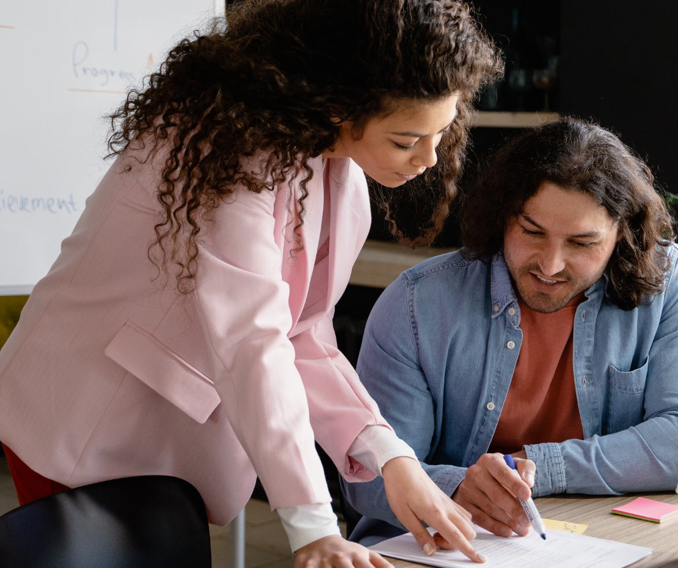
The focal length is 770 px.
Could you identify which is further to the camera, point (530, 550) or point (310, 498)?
point (530, 550)

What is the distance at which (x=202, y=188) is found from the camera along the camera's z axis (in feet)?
3.09

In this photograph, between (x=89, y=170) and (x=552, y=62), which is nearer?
(x=89, y=170)

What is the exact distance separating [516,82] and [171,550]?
2.11 m

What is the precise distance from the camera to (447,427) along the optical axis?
1549 mm

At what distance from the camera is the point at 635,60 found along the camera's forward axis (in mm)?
2293

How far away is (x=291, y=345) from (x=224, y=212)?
183mm

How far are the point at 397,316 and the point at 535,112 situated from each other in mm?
1259

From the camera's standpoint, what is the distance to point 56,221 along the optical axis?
180cm

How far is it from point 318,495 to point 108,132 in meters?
0.68

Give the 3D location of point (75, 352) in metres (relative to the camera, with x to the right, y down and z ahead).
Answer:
(-0.37, 0.10, 1.09)

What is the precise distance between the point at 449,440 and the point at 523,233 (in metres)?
0.45

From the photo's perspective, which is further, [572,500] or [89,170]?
[89,170]

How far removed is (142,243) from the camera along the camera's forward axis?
105 cm

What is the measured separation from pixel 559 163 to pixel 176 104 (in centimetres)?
83

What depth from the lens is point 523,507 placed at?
1112 millimetres

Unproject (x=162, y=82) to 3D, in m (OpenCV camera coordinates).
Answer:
(-0.24, -0.28, 1.07)

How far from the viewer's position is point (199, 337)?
3.51 ft

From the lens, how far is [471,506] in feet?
3.89

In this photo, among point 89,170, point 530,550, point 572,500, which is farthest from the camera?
point 89,170

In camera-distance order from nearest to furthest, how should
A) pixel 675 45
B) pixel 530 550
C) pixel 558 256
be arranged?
pixel 530 550, pixel 558 256, pixel 675 45

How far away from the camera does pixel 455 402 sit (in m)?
1.53

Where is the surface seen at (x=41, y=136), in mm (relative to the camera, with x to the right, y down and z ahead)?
(-680, -337, 1763)
